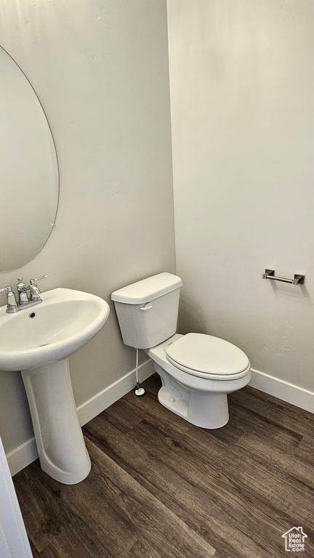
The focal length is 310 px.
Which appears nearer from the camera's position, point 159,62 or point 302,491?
point 302,491

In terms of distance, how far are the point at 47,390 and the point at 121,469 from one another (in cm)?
57

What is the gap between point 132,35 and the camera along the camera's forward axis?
63.4 inches

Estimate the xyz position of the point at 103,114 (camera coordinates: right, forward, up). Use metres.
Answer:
(-0.27, 1.55, 0.82)

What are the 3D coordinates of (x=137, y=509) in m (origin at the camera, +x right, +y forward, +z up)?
(-0.08, 1.31, -0.97)

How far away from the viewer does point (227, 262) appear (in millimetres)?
1911

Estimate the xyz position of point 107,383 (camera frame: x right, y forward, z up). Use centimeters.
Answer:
(-29, 188, -63)

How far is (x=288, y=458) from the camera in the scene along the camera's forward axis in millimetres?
1510

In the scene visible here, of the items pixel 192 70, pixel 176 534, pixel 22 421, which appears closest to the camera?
pixel 176 534

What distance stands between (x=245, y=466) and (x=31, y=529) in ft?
3.15

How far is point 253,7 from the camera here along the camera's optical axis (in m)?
1.45

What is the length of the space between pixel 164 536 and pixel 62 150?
1.66 meters

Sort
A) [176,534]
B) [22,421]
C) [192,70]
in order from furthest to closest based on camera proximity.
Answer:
[192,70], [22,421], [176,534]

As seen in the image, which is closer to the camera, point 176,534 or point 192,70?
point 176,534

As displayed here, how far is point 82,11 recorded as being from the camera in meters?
1.39

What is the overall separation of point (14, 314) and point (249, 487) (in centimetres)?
126

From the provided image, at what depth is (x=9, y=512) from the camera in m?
0.72

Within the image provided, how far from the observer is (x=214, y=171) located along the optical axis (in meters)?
1.81

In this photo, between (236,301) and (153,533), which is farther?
(236,301)

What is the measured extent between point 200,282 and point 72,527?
4.71 ft

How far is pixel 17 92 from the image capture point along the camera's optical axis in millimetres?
1252

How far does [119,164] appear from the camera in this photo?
1.67 meters

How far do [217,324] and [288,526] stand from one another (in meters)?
1.09
